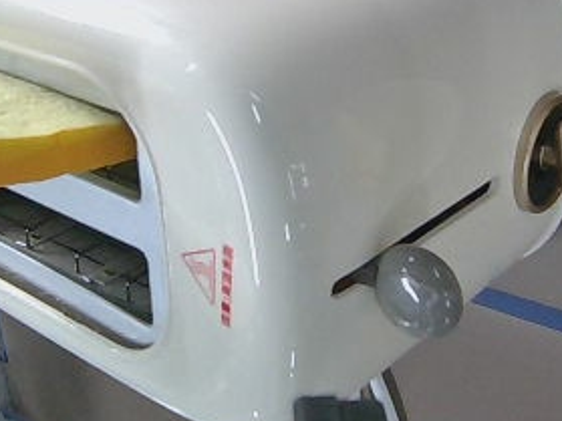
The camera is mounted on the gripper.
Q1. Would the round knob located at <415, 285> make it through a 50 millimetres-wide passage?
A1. Yes

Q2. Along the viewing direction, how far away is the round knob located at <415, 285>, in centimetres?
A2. 22.2 centimetres

